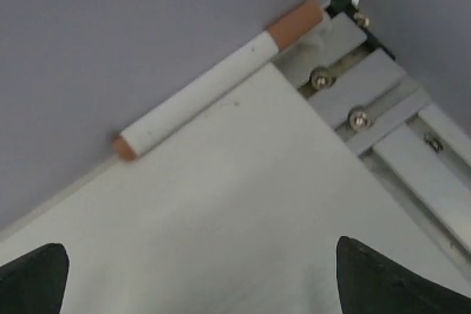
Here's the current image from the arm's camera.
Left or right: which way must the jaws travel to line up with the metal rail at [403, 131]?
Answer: right
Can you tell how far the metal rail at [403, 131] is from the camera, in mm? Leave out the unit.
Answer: 218
